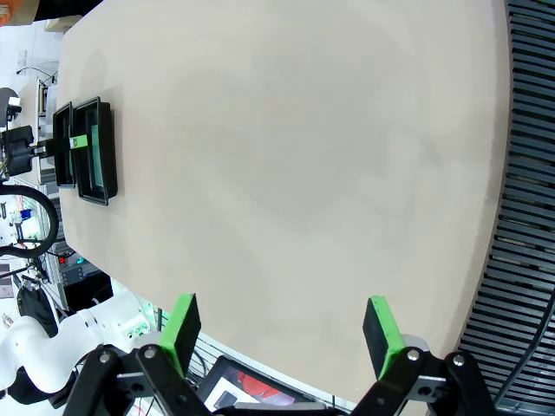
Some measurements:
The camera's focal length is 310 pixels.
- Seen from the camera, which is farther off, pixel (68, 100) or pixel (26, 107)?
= pixel (26, 107)
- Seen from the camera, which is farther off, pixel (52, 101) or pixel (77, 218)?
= pixel (52, 101)
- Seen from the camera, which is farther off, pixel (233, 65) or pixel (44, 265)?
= pixel (44, 265)
